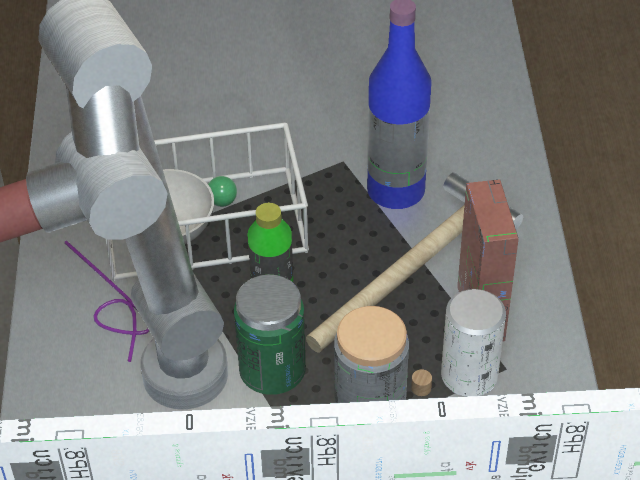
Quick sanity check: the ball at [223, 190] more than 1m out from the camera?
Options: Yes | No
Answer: Yes
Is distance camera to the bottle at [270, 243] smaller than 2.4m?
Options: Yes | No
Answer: Yes
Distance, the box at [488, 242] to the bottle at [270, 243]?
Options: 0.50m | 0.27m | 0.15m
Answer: 0.27m
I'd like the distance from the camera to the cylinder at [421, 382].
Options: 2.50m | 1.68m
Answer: 1.68m
